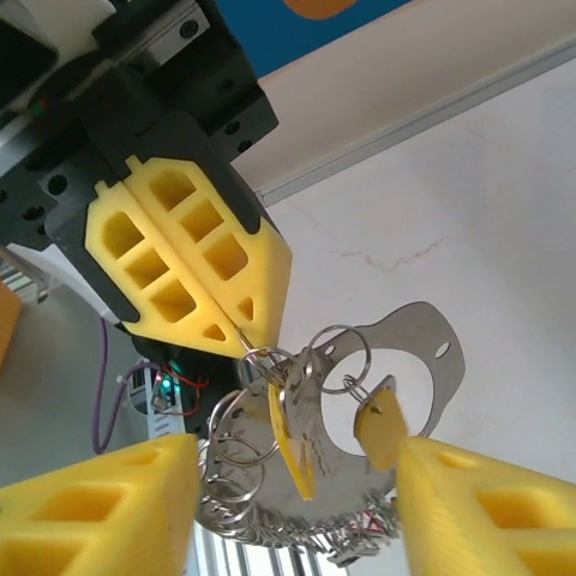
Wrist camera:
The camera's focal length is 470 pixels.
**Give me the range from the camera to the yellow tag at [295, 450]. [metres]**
Around 0.140 m.

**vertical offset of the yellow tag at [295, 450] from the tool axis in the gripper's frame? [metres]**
Down 0.034 m.

